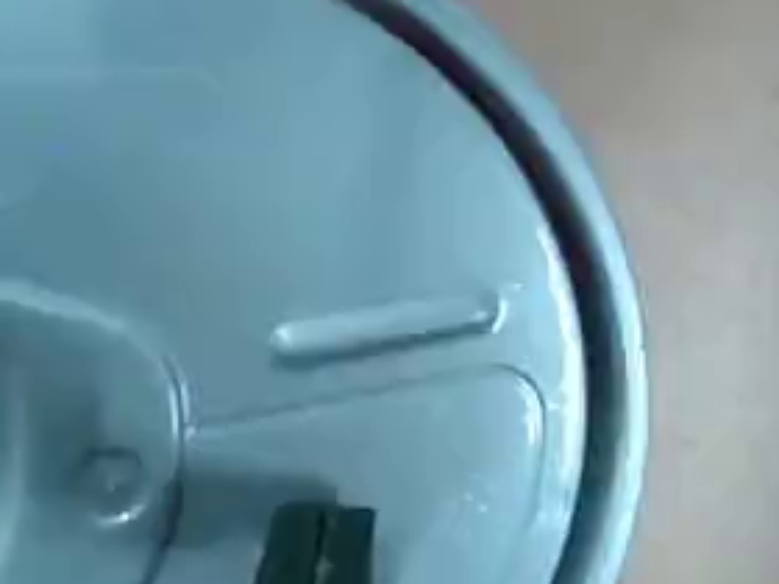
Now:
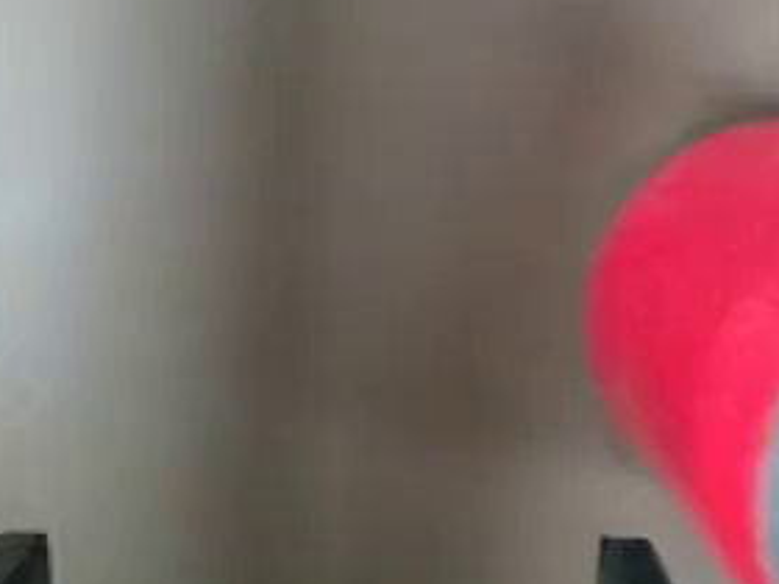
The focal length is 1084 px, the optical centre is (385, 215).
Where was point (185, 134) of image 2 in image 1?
out of view
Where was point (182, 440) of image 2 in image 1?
out of view
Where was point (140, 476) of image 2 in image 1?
out of view
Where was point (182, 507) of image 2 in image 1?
out of view
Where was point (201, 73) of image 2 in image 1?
out of view
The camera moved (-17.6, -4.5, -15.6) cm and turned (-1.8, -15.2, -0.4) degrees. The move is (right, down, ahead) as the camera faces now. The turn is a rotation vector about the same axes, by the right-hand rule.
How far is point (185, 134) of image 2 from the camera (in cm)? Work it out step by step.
In image 1: out of view, so can't triangulate
Estimated depth ≈ 49.0 cm
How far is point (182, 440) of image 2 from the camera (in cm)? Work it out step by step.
In image 1: out of view, so can't triangulate
Estimated depth ≈ 51.4 cm
